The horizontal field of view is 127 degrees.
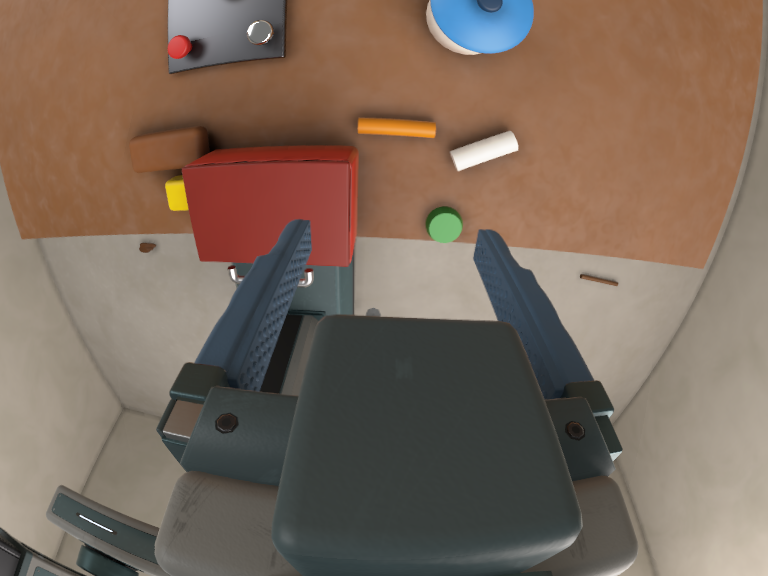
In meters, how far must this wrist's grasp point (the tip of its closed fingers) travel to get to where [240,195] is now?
0.296

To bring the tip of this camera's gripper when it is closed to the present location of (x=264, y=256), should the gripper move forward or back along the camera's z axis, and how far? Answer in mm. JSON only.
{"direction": "back", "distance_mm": 39}

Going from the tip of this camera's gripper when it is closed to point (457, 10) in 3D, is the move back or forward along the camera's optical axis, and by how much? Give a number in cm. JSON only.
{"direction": "forward", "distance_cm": 9.8}

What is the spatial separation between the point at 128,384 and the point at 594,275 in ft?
10.297

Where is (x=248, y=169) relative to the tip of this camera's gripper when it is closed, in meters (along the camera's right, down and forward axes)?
(-0.163, -0.114, 0.200)

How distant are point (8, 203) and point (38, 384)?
1.131m

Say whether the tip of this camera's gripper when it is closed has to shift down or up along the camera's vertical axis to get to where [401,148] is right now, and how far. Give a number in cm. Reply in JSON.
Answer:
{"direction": "up", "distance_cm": 16.7}

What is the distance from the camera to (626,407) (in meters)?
2.133

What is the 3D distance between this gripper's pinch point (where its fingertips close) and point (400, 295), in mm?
1398

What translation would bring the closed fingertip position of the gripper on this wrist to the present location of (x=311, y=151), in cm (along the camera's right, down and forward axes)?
(-9.6, -14.7, 23.8)

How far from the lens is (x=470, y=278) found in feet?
4.940

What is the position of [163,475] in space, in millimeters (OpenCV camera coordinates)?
(-1574, 1339, 1868)

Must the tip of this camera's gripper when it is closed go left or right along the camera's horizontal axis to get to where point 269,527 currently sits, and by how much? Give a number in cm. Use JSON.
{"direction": "left", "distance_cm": 2.2}

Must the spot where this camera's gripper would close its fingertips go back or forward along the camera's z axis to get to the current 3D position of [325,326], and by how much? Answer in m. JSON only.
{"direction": "back", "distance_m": 0.118}

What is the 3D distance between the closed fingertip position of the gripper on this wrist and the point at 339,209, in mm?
247

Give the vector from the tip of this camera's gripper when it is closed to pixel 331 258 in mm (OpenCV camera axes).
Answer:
(-71, -13, 267)

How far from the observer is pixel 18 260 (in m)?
1.219

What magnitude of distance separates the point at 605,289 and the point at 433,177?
151.1cm

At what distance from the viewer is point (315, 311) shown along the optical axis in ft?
4.212

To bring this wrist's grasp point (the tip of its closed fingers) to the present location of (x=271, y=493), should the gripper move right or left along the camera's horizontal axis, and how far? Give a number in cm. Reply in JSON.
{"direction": "left", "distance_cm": 2.3}
